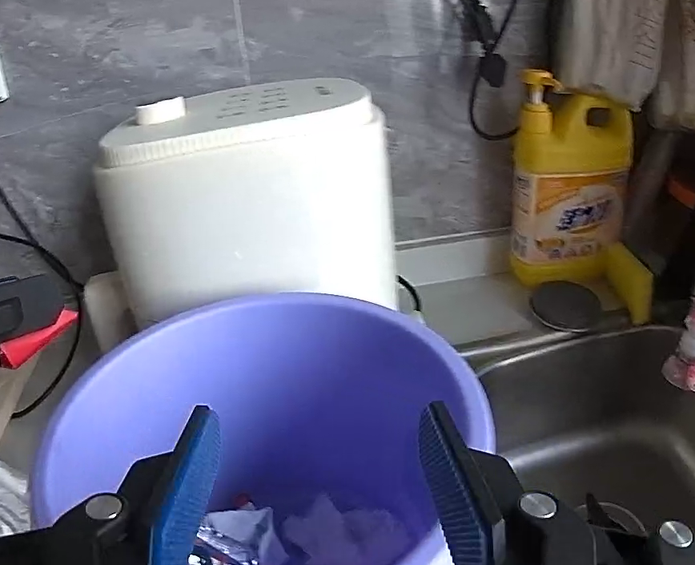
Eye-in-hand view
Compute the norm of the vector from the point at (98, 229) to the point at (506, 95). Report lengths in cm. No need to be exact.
47 cm

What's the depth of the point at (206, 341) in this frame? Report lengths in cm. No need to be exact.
27 cm

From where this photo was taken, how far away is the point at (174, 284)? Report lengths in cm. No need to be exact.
30 cm

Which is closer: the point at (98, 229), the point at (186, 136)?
the point at (186, 136)

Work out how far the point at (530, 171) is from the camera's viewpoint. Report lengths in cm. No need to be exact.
48 cm

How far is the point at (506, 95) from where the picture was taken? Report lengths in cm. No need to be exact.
49 cm

